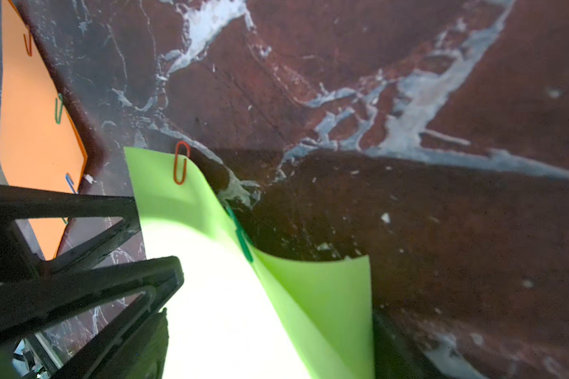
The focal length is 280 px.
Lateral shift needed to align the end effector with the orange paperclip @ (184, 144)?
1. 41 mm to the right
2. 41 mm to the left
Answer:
2. 41 mm to the left
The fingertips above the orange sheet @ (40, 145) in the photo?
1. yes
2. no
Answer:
2. no
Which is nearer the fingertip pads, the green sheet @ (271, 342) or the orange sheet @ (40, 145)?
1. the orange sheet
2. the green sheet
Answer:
2. the green sheet
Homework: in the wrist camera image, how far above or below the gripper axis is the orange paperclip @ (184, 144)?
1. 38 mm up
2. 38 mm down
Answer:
1. 38 mm up
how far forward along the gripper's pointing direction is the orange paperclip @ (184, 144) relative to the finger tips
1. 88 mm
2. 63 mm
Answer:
2. 63 mm
